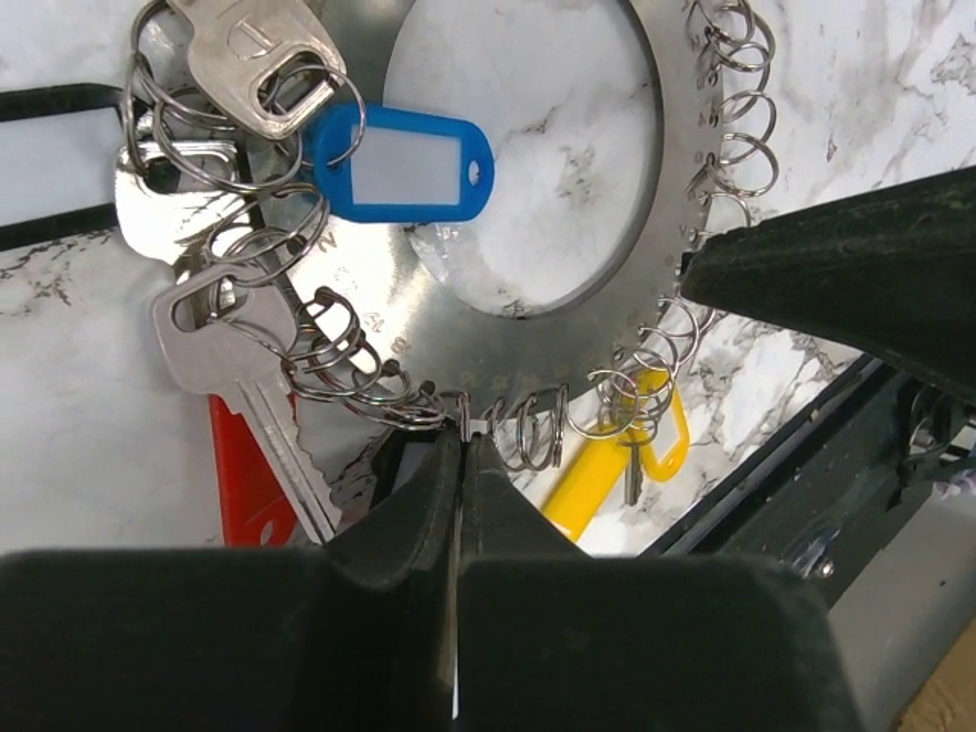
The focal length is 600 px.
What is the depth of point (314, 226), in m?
0.115
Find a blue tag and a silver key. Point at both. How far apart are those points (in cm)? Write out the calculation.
Blue tag: at (421, 168), depth ≈ 12.5 cm
Silver key: at (215, 359), depth ≈ 10.4 cm
Offset in the image plane ≈ 5.3 cm
Depth offset = 12.5 − 10.4 = 2.1 cm
Straight-line distance = √(offset in the image plane² + depth offset²) = √(5.3² + 2.1²) = 5.7 cm
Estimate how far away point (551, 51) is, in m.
0.144
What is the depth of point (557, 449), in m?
0.177
